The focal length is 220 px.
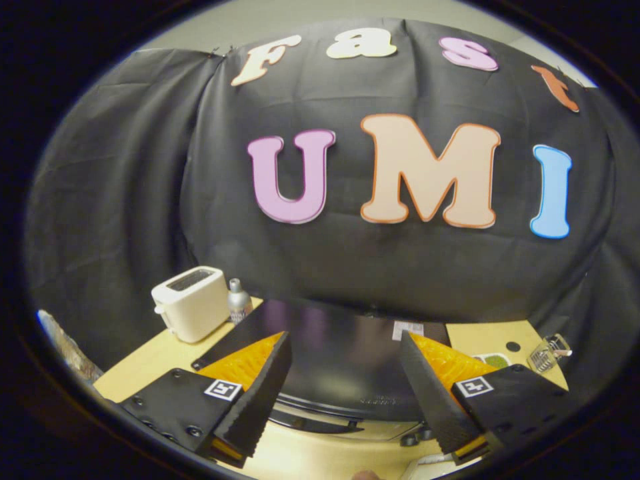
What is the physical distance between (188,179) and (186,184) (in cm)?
2.2

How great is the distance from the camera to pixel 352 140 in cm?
48.3

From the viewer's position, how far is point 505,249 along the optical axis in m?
0.409

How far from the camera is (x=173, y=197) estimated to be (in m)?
0.682

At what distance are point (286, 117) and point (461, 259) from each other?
2.141 feet

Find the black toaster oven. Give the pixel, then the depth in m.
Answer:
[344, 354], 0.235 m

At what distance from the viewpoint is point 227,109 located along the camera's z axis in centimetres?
59.6

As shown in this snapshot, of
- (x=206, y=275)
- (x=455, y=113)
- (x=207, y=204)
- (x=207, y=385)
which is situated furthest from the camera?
(x=207, y=204)

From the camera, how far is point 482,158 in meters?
0.376

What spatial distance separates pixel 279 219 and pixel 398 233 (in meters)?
0.330

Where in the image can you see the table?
(144, 364)

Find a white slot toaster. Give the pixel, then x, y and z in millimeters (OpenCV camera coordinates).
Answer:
(192,303), at (-313, 168, 441)

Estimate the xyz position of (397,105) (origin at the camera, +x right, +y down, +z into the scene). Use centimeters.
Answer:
(17.6, -38.8, 41.9)

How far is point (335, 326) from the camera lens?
0.961ft

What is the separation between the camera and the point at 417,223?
48.2cm

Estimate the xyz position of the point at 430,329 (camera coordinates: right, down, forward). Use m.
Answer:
(0.158, 0.151, 0.265)

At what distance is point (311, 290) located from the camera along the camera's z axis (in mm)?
649

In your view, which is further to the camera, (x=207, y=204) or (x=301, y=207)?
(x=207, y=204)

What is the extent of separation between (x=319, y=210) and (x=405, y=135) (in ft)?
1.014

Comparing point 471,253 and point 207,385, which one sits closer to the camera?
point 207,385

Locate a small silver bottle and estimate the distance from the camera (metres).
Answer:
(238, 300), 0.439 metres

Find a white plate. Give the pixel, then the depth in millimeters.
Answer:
[492, 361], 305 millimeters
